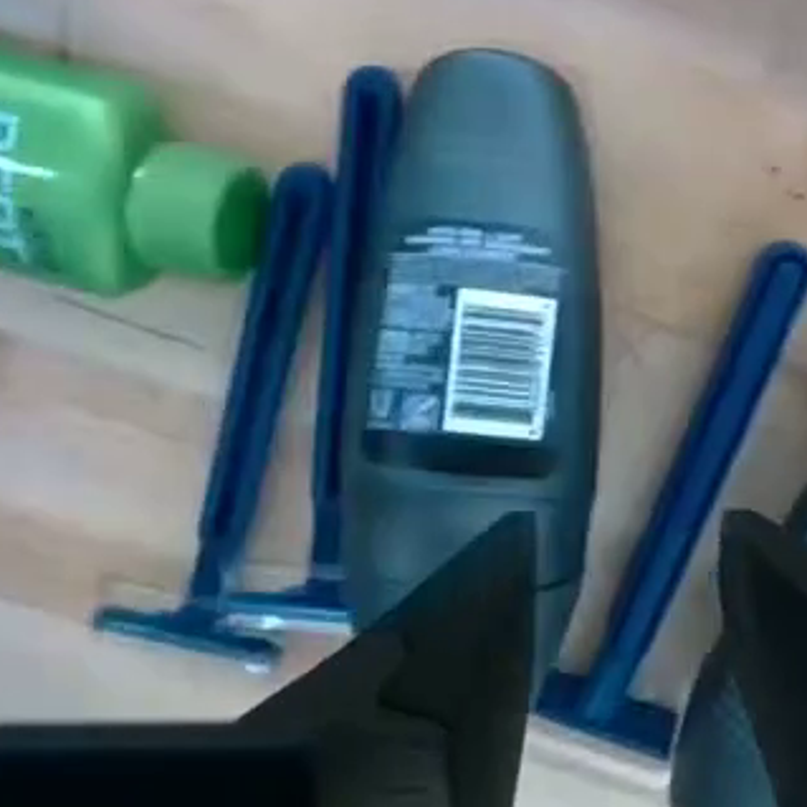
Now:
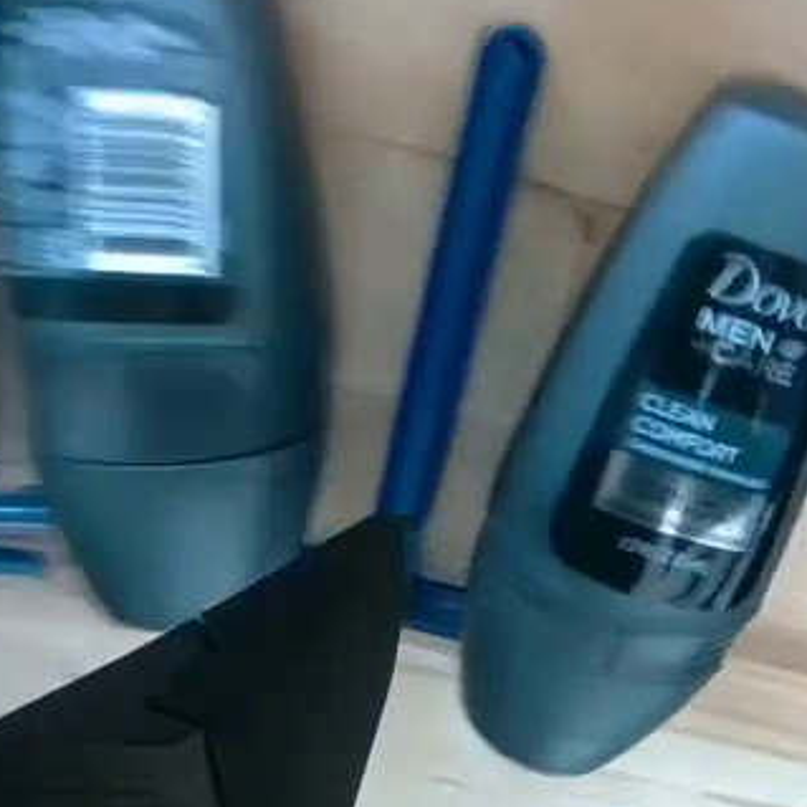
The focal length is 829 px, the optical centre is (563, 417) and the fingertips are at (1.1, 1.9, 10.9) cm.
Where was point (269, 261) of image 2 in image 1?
[577, 429]
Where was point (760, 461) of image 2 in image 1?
out of view
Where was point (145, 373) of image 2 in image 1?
[466, 515]
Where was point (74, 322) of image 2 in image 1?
[417, 469]
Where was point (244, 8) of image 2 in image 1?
[580, 226]
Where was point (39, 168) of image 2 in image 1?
[419, 347]
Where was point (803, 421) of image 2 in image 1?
out of view
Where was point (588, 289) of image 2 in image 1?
out of view
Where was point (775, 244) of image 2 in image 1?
out of view
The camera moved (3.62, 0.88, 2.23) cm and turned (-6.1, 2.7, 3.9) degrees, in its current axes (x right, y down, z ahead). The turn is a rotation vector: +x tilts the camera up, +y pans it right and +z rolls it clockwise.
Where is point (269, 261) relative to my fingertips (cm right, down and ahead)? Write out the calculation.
In image 1: (577, 429)
Lens distortion: small
Without the rotation = (577, 429) rotated by (6.1, -2.7, -3.9) degrees = (536, 341)
Shift in x = 536 − 269 = 267 px
Pixels from centre = 536 − 563 = -27 px
Depth = (focal length × move right − pixels from centre × move ahead) ÷ shift = (829 × 3.62 − (-27) × 2.23) ÷ 267 = (3000.98 − (-60.21)) ÷ 267 = 3061.19 ÷ 267 = 11.5 cm
Right of the camera = (x − centre x) × depth ÷ focal length = (269 − 563) × 11.5 ÷ 829 = -4.1 cm
Down from the camera = (y − centre y) × depth ÷ focal length = (261 − 417) × 11.5 ÷ 829 = -2.2 cm
From the fingertips = (right, down, depth) − fingertips = (-4.1, -2.2, 11.5) − (1.1, 1.9, 10.9) = (-5.2, -4.1, 0.6) cm
Between the fingers? no
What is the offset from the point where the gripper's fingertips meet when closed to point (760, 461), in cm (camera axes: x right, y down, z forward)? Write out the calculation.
In image 1: out of view, so can't triangulate
Depth ≈ 11.7 cm
Right of the camera = (x − centre x) × depth ÷ focal length = (760 − 563) × 11.7 ÷ 829 = 2.8 cm
Down from the camera = (y − centre y) × depth ÷ focal length = (461 − 417) × 11.7 ÷ 829 = 0.6 cm
From the fingertips = (right, down, depth) − fingertips = (2.8, 0.6, 11.7) − (1.1, 1.9, 10.9) = (1.7, -1.3, 0.8) cm
Between the fingers? maybe
